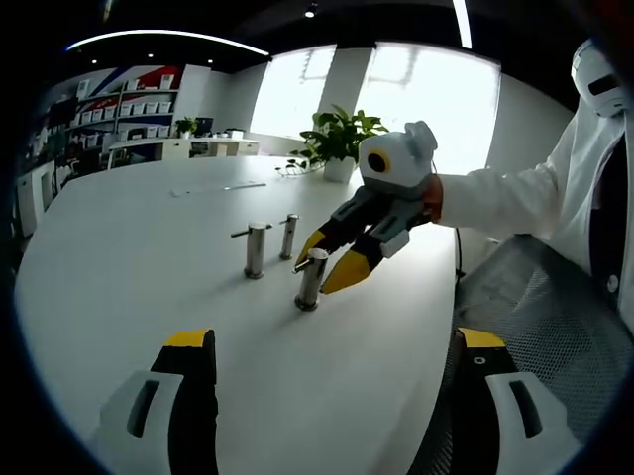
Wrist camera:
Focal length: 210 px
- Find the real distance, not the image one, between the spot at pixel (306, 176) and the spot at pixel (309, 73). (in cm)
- 316.4 centimeters
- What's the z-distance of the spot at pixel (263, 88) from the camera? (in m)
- 3.351 meters
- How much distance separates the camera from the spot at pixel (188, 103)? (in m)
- 3.348 meters
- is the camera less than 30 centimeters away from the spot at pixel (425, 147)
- yes
